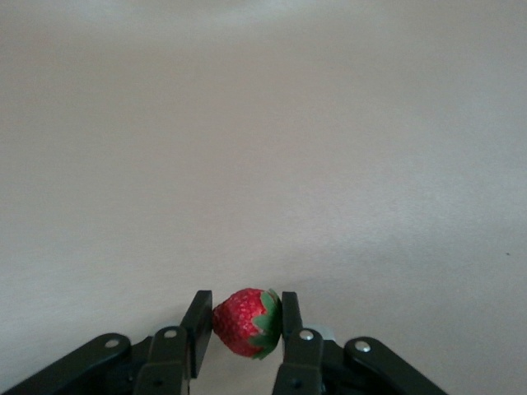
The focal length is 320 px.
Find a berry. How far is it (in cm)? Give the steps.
Location: (244, 321)
Opposite edges: (247, 288), (247, 357)
Span in pixels = 357 - 288 = 69 px
Physical span ≈ 2.9 cm
Depth = focal length × physical span / span in pixels = 320 × 2.9 / 69 = 13.4 cm
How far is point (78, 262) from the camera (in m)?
0.199
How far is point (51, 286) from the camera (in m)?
0.193
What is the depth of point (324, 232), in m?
0.226
